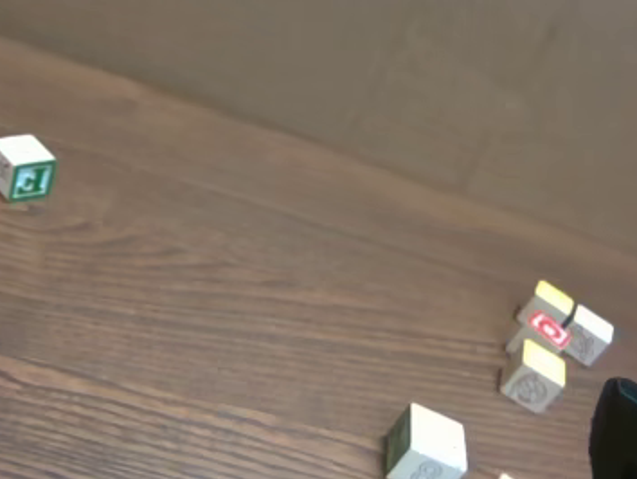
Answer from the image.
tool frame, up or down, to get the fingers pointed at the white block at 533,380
down
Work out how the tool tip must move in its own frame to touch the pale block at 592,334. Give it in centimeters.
right: 24.5, down: 21.8 and forward: 29.1
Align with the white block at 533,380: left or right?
right
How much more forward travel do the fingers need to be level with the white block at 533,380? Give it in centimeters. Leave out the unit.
22.2
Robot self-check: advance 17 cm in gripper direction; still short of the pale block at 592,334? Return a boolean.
True
